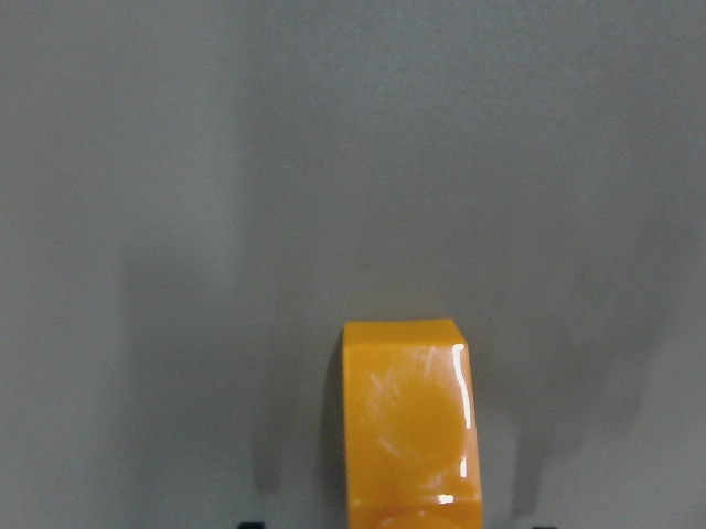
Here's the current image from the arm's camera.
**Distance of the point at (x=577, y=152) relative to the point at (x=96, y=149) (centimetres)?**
around 13.1 centimetres

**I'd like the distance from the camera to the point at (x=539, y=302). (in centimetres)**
around 15.0 centimetres

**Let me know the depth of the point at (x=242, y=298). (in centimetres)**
around 14.8 centimetres

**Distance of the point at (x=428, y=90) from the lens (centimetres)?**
around 13.6 centimetres

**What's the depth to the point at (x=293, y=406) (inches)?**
around 6.1 inches

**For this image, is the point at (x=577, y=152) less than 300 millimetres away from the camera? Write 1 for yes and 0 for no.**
1

